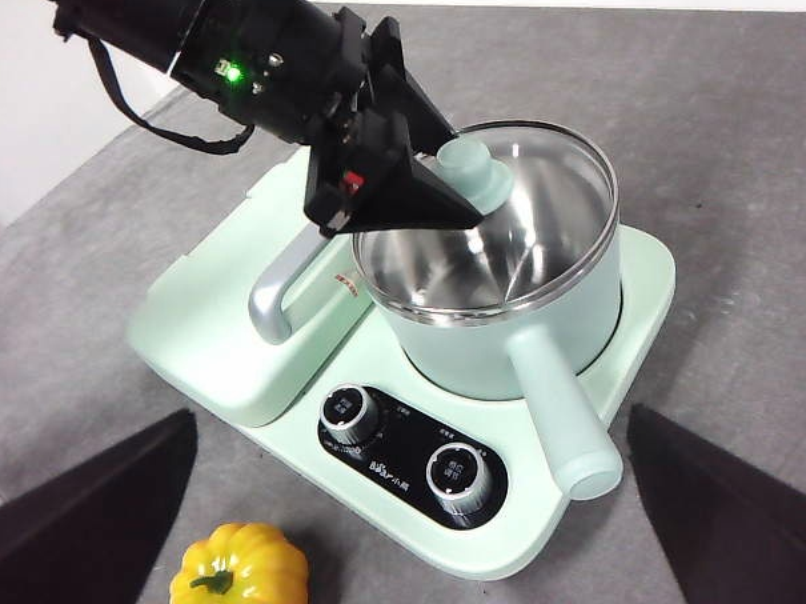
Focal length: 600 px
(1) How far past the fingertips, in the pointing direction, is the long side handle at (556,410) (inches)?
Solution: That'd be 5.6 in.
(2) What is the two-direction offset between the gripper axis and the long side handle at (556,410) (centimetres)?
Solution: Shift 6.8 cm to the right and 8.9 cm down.
